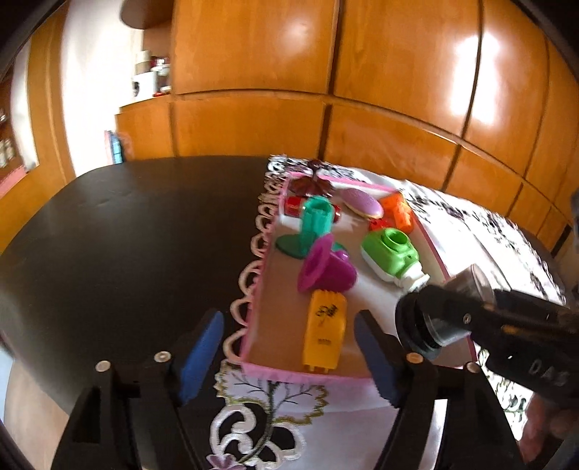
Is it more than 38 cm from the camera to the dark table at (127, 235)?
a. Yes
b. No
b. No
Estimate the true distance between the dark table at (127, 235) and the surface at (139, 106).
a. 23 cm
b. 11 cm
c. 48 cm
c. 48 cm
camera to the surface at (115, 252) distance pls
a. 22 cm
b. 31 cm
a. 22 cm
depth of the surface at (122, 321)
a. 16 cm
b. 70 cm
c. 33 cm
a. 16 cm
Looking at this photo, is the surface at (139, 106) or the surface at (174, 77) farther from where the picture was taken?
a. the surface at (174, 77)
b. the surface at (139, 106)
b. the surface at (139, 106)
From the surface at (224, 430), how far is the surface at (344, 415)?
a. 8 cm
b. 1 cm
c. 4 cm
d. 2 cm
a. 8 cm
